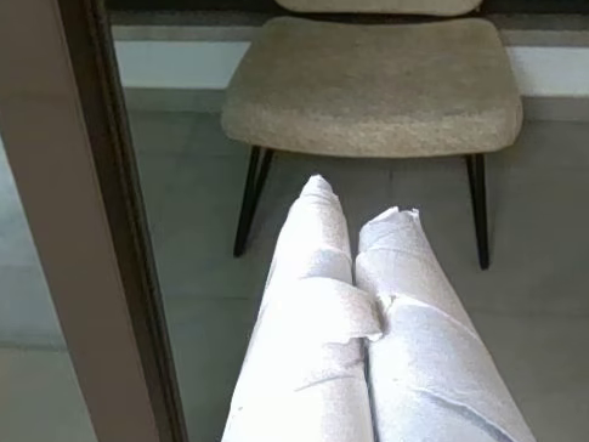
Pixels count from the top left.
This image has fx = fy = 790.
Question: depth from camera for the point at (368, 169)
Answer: 223 cm from the camera.

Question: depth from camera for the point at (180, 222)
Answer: 212 cm from the camera.

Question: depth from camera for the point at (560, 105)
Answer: 239 cm from the camera.

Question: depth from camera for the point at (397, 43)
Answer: 199 cm from the camera.

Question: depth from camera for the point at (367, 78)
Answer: 184 cm from the camera.

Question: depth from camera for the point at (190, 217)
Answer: 212 cm from the camera.

